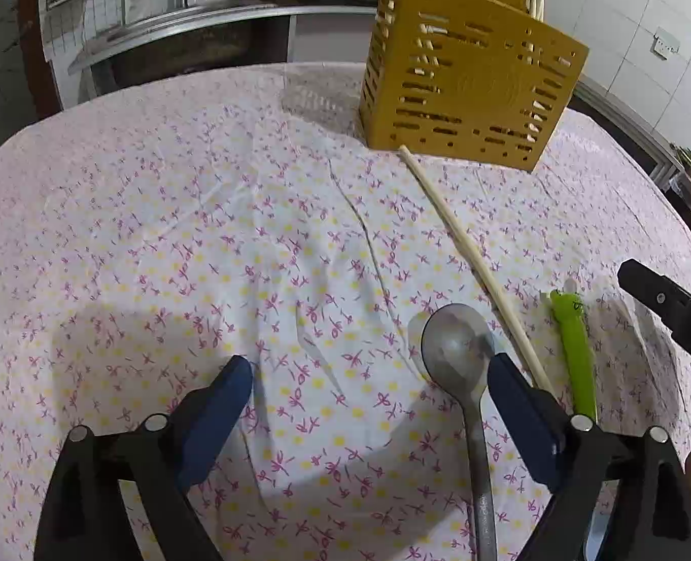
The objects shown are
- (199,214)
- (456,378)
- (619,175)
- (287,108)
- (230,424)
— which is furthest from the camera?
(619,175)

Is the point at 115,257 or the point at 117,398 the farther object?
the point at 115,257

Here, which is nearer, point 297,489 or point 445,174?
point 297,489

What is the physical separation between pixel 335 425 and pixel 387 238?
0.097m

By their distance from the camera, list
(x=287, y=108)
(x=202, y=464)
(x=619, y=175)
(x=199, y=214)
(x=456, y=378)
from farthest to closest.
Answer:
(x=619, y=175)
(x=287, y=108)
(x=199, y=214)
(x=456, y=378)
(x=202, y=464)

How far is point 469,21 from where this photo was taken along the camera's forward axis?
0.130 meters

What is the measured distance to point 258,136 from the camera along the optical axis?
205 millimetres

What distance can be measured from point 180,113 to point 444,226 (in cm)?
23.7

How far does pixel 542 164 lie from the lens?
24.2 cm

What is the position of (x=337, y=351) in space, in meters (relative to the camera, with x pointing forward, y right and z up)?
(0.126, -0.003, -0.029)

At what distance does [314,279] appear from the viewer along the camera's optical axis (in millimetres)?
144

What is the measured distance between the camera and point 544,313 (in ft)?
0.484

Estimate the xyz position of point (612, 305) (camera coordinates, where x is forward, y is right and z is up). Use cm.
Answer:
(15.5, 18.0, -1.8)

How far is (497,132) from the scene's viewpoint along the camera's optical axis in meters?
0.200

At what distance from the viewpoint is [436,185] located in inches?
7.66

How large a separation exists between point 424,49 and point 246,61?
0.869 meters

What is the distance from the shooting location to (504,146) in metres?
0.211

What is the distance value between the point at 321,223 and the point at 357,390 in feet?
0.288

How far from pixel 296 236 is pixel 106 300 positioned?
10.6cm

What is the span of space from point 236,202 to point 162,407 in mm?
113

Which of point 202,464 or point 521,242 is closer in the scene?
point 202,464

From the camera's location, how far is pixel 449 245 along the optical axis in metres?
0.166

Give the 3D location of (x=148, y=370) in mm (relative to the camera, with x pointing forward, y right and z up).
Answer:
(110, -84, -38)
